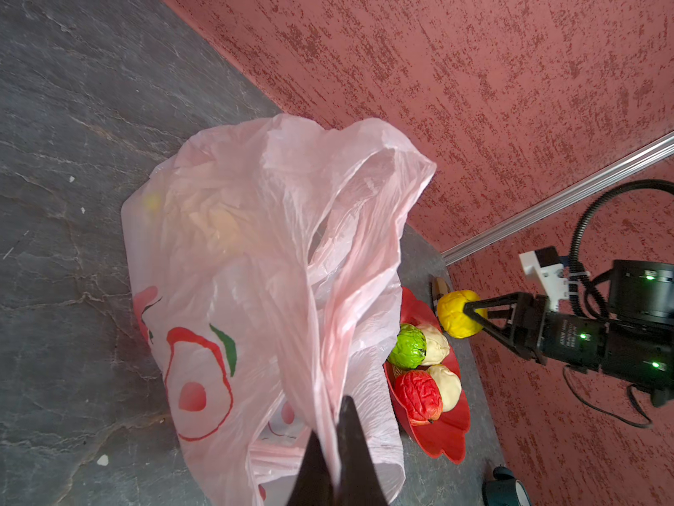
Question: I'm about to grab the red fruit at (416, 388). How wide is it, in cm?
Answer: 5.9

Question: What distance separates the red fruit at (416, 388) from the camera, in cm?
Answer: 41.6

